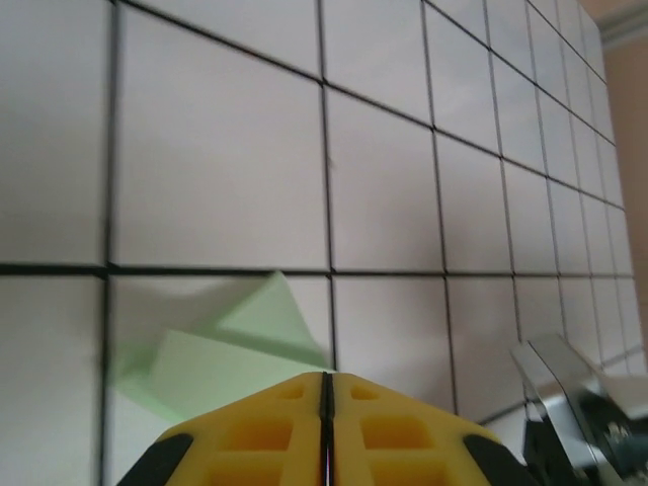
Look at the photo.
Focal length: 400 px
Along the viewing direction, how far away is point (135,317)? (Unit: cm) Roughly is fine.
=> Approximately 14 cm.
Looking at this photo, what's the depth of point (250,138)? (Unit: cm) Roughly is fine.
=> Approximately 18 cm.
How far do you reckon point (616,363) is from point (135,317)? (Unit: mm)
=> Approximately 553 mm.
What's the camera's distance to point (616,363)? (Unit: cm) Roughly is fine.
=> Approximately 48 cm.
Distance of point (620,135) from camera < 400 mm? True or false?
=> False.
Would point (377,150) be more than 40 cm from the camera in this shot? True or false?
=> False.
